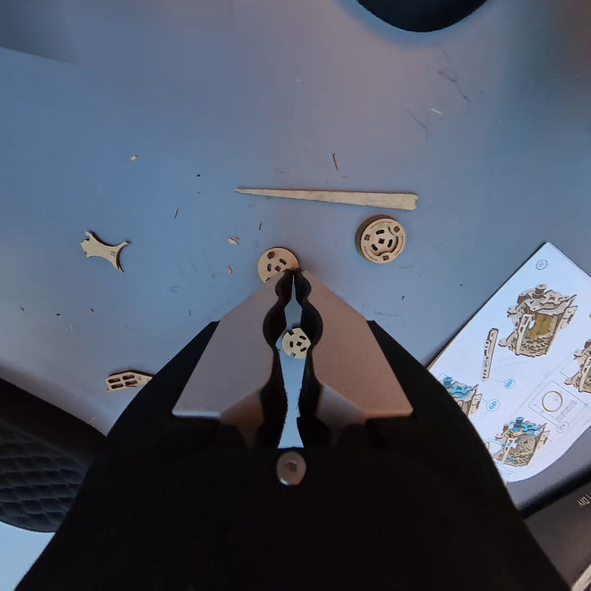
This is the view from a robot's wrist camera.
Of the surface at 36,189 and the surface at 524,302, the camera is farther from the surface at 524,302.
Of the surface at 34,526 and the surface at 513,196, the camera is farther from the surface at 34,526.
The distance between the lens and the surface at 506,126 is 5.2 inches.
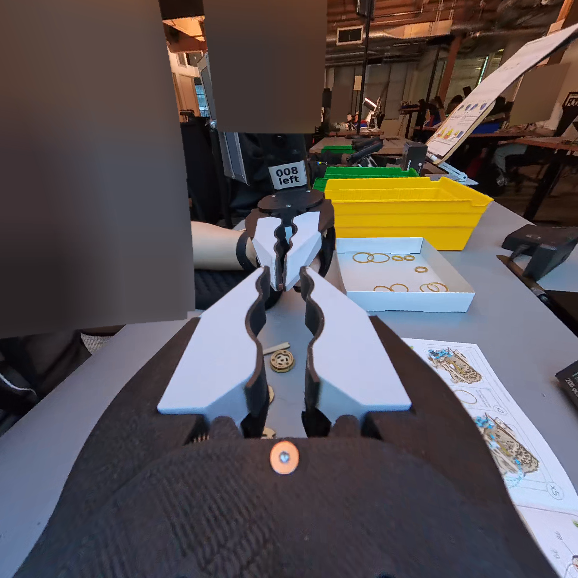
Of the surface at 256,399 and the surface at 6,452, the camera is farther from the surface at 6,452.
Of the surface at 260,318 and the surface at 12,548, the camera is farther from the surface at 12,548.
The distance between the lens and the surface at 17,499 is 7.3 inches.
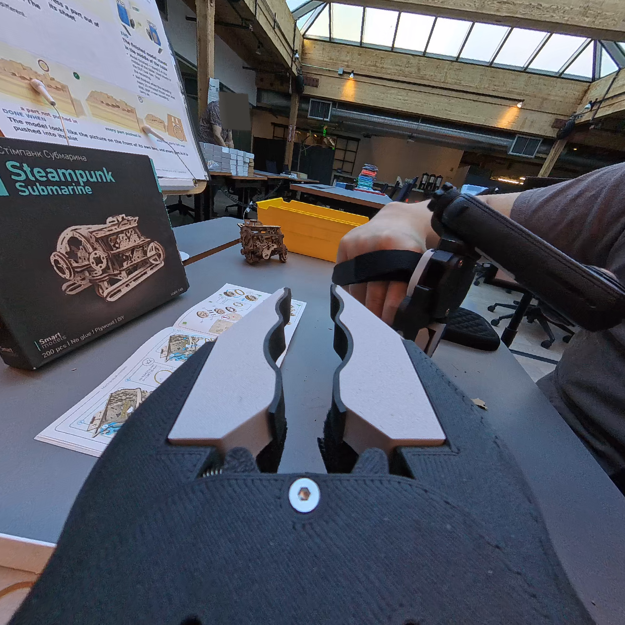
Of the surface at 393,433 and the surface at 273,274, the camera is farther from the surface at 273,274.
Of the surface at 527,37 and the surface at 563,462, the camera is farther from the surface at 527,37.
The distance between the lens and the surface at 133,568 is 1.6 inches.
